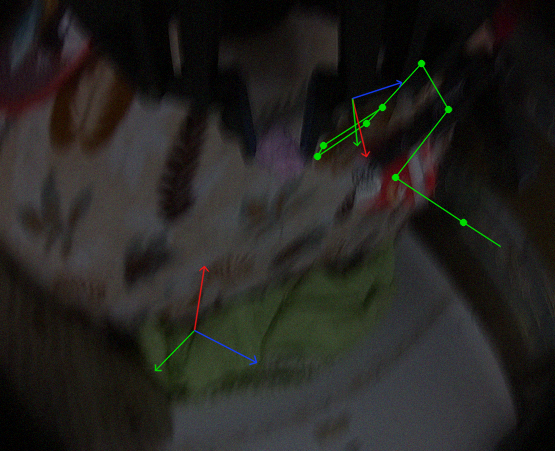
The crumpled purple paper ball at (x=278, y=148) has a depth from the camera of 11 cm.
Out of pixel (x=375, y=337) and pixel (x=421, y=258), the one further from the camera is pixel (x=421, y=258).
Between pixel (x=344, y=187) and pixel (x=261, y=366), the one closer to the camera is pixel (x=344, y=187).
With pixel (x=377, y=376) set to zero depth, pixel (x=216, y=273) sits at -27 cm.
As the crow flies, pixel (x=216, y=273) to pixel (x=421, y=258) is 125 cm.
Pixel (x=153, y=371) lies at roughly 42 cm from the camera.
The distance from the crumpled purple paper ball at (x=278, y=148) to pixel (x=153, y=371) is 72 cm.
